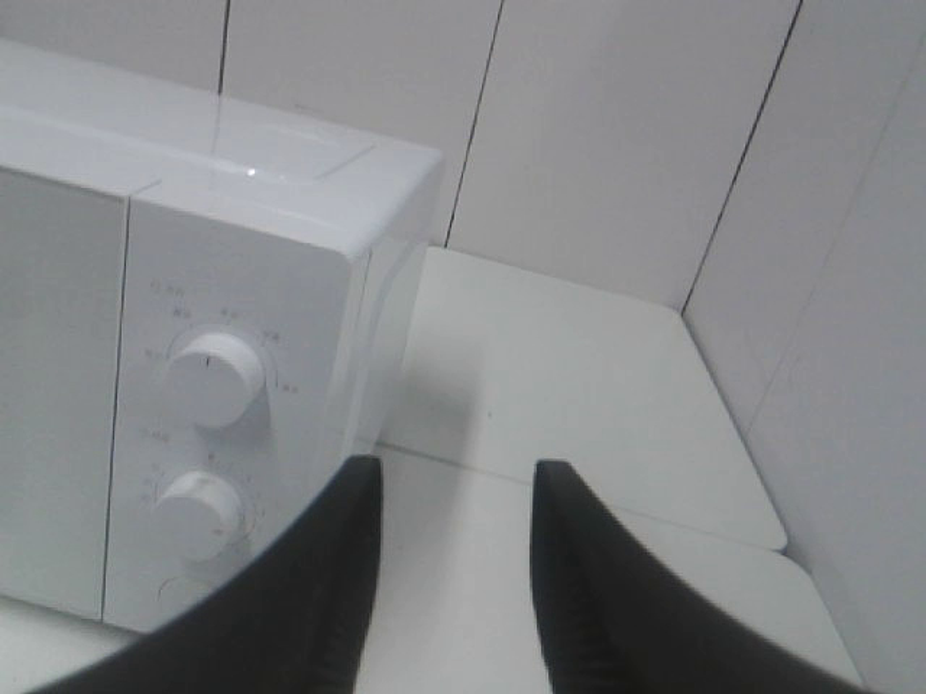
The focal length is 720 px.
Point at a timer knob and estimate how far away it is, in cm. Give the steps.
Position in the image: (213, 379)
Endpoints: (182, 347), (245, 410)
Span in the image = √((245 − 182)² + (410 − 347)²) = 89 px
True span ≈ 3.6 cm
Distance from the camera = focal length × true span ÷ span in the image = 720 × 3.6 ÷ 89 = 29.1 cm
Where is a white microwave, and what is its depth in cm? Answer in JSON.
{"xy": [210, 253], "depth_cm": 28.6}
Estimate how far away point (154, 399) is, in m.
0.32
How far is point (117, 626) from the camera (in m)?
0.39
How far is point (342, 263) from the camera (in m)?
0.28
